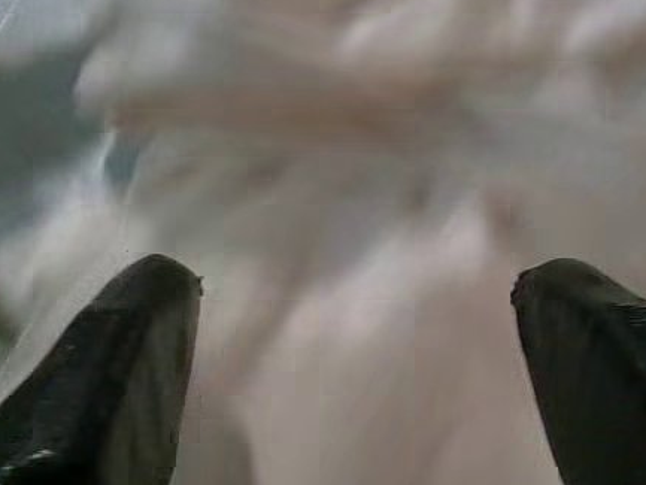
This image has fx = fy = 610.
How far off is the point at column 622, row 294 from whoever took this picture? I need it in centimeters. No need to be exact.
approx. 8 centimeters
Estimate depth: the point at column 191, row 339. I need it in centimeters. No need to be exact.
approx. 9 centimeters
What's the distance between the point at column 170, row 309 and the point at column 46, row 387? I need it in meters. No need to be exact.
approx. 0.02 meters
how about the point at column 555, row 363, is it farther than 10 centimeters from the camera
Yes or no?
no
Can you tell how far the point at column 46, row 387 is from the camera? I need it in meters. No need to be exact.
approx. 0.06 meters
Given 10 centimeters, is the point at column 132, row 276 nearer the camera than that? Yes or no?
yes
